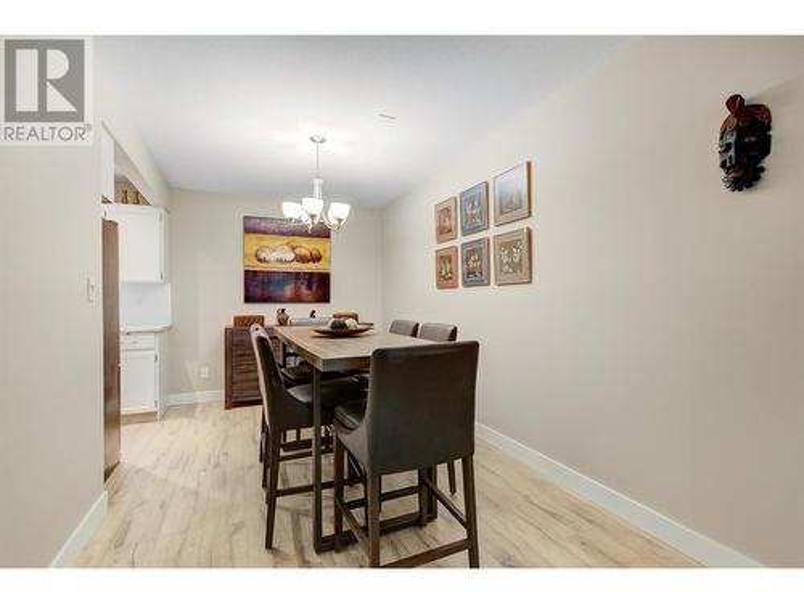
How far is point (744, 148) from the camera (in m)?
1.418
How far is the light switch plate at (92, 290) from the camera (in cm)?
183.2
